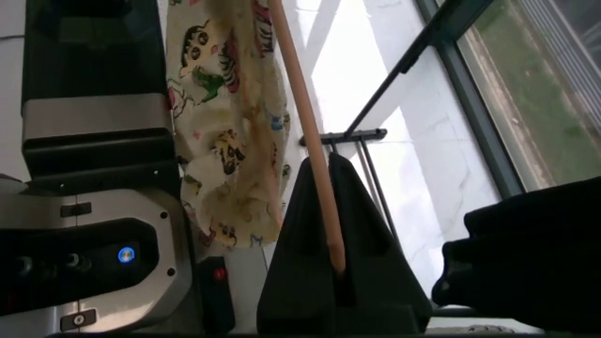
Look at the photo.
Input: hey which is further back, the point at (x=394, y=185) or the point at (x=466, y=76)
Output: The point at (x=466, y=76).
Input: hey which is further back, the point at (x=327, y=62) or the point at (x=151, y=204)
Output: The point at (x=327, y=62).
Input: hey which is further back, the point at (x=455, y=60) or the point at (x=437, y=241)
Output: The point at (x=455, y=60).
Input: The point at (x=455, y=60) and the point at (x=437, y=241): distance? Write numbers in words.
Output: Ninety-nine centimetres.
Input: What depth does the camera see the point at (x=362, y=20) at? Write numbers in words.
Output: One hundred fifty-nine centimetres.
